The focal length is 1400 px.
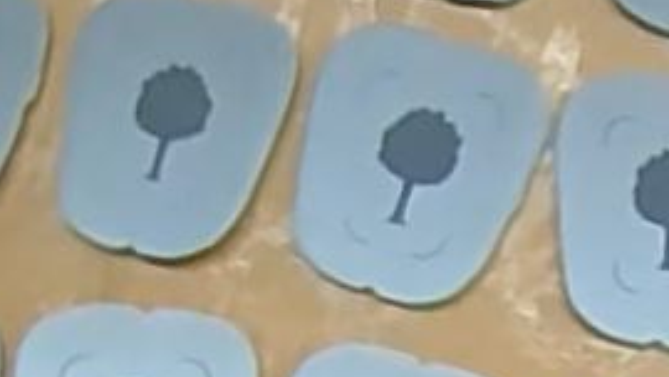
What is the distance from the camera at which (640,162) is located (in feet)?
0.66

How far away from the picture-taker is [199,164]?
209mm

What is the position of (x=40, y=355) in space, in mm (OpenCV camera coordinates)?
(-41, 24, 208)

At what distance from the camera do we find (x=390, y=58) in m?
0.21

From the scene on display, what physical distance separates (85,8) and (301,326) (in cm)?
5.9

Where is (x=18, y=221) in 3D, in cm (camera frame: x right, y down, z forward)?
(-4.6, 0.5, 21.3)

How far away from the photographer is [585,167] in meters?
0.20

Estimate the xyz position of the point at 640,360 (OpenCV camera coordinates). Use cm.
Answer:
(4.3, 2.5, 19.7)

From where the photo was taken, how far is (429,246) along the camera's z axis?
202 mm

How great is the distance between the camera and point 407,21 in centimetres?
20.9

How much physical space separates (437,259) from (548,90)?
3.0 centimetres

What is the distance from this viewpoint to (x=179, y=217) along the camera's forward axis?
20.7 centimetres

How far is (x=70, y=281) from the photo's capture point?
0.21 meters

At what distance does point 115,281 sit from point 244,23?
4.2 cm

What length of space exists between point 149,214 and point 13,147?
2.4 cm

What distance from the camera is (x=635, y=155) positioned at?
200 mm

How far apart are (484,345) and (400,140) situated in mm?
32

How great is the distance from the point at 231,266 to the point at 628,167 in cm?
5.9
